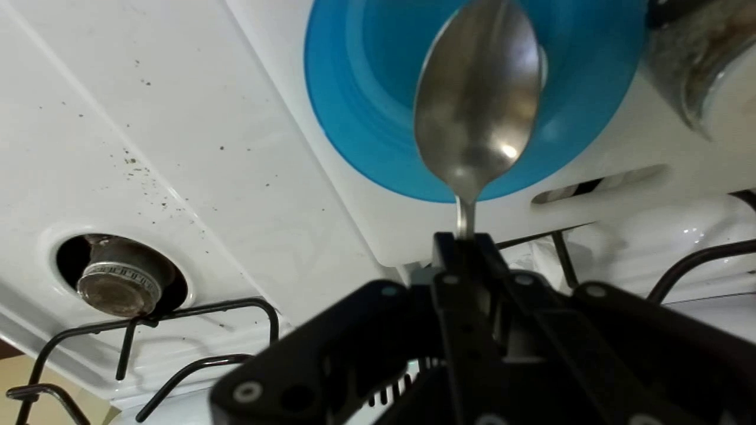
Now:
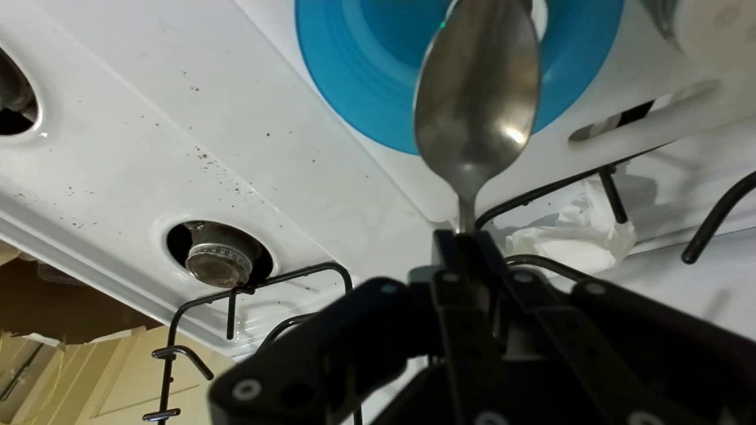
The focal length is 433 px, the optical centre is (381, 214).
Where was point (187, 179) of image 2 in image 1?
[103, 184]
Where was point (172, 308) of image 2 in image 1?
[44, 336]
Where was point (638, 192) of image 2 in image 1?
[578, 259]
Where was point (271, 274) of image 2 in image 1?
[183, 305]
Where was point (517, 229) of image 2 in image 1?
hidden
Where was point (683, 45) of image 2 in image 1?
[709, 124]
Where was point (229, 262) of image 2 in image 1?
[135, 287]
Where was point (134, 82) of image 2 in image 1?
[68, 60]
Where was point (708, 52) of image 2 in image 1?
[729, 135]
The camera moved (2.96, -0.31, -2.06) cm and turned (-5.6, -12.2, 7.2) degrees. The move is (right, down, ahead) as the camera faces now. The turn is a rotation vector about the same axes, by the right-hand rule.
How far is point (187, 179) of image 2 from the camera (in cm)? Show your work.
Match in image 1: (103, 184)
Lens distortion: small
Without the rotation = (103, 184) rotated by (5.6, 12.2, -7.2) degrees = (214, 173)
Disparity in x = 214 - 187 = 27 px
Pixels from centre = 214 - 381 = -167 px
Depth = (focal length * move right - pixels from centre * move ahead) / disparity = (433 * 2.96 - (-167) * (-2.06)) / 27 = (1281.68 - 344.02) / 27 = 937.66 / 27 = 34.7 cm
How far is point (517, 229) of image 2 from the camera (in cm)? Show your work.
Match in image 1: hidden, so can't triangulate
Estimated depth: about 35.1 cm
